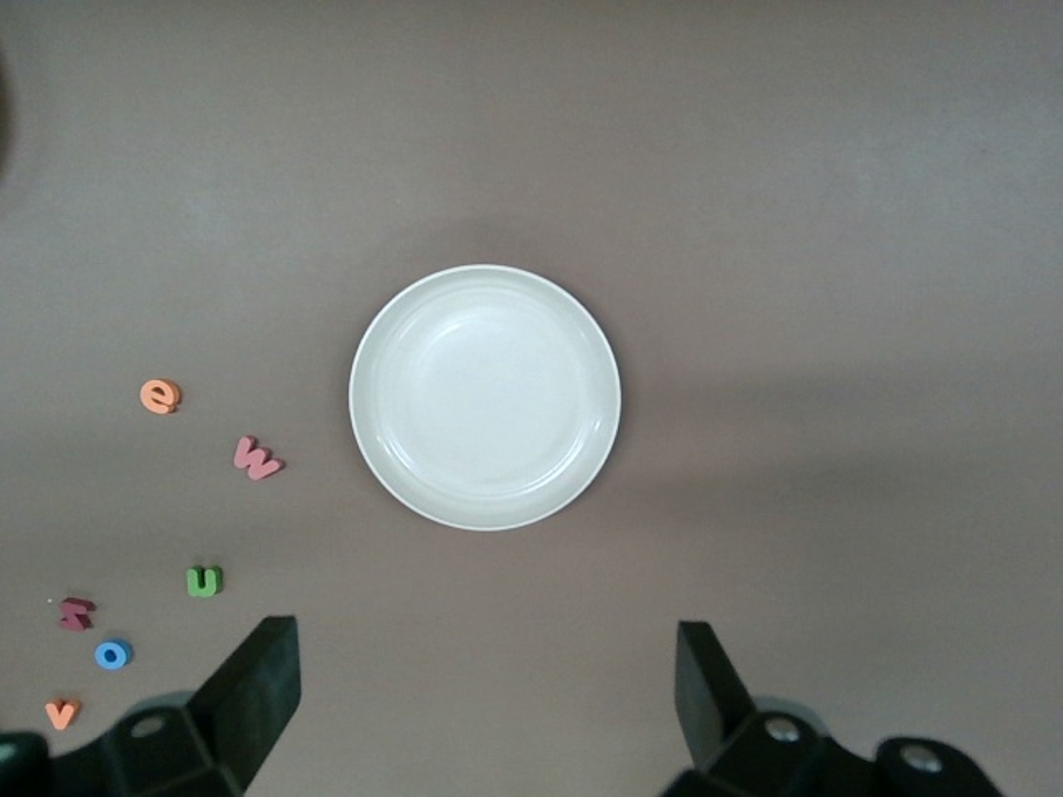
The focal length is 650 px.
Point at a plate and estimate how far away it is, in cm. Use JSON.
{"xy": [485, 381], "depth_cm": 48.8}
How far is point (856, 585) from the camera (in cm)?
52.6
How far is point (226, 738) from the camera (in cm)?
11.5
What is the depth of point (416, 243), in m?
0.476
